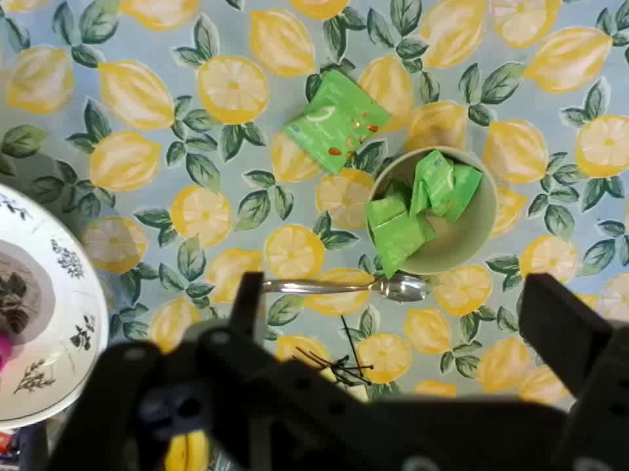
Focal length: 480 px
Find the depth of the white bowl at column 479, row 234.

545 millimeters

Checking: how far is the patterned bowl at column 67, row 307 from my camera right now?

604 millimeters

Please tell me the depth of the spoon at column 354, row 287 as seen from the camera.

613 millimeters

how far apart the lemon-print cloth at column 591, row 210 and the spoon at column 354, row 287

307 millimeters

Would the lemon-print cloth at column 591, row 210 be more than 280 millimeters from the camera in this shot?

yes

